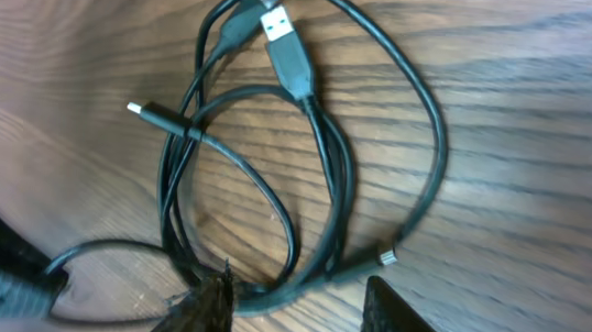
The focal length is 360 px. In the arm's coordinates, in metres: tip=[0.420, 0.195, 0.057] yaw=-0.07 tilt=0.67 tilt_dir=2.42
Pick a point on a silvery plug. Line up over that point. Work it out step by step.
Silvery plug: at (273, 21)
Spot straight below the gripper: (383, 240)
Gap right in the image ≈ -0.049 m
Gap up in the image ≈ 0.096 m
Image right, in the arm's axes = (cos(yaw), sin(yaw)) = (cos(-0.07), sin(-0.07)) = (0.998, -0.070)
Image up, in the arm's axes = (-sin(yaw), cos(yaw)) = (0.070, 0.998)
Move = gap right * image right + gap up * image up = -0.049 * (0.998, -0.070) + 0.096 * (0.070, 0.998) = (-0.042, 0.099) m
New position = tip + move = (0.420, 0.195) + (-0.042, 0.099) = (0.378, 0.294) m
Length of the move = sqrt((-0.042)^2 + 0.099^2) = 0.108 m
Lined up before the move (within 0.02 m)? 0.108 >= 0.02, so no
